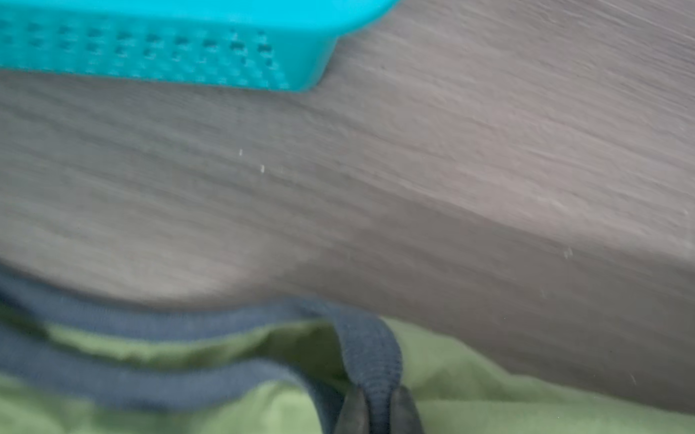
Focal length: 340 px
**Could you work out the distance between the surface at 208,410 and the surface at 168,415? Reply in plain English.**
Going straight from the surface at 208,410 to the surface at 168,415 covers 1.8 centimetres.

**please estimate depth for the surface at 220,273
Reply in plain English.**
In this image, the depth of the surface at 220,273 is roughly 18.0 centimetres.

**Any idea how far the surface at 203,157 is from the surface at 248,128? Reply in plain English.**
The 3D distance between the surface at 203,157 and the surface at 248,128 comes to 2.9 centimetres.

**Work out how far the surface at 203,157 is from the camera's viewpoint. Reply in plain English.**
The distance from the camera to the surface at 203,157 is 19.1 centimetres.

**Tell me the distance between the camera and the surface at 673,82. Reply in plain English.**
The depth of the surface at 673,82 is 21.6 centimetres.

